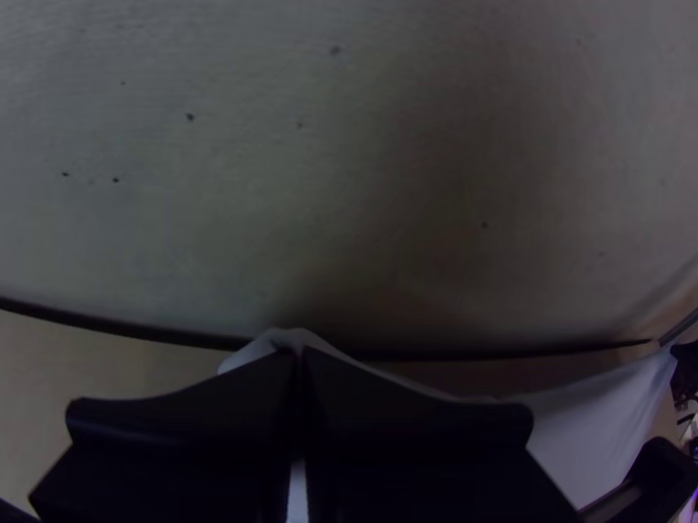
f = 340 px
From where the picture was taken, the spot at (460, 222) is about 181 mm away.
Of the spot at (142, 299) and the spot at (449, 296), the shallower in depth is the spot at (142, 299).
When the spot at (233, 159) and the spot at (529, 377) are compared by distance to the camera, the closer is the spot at (233, 159).
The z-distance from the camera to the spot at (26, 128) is 89 mm.
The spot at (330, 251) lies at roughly 188 mm from the camera.
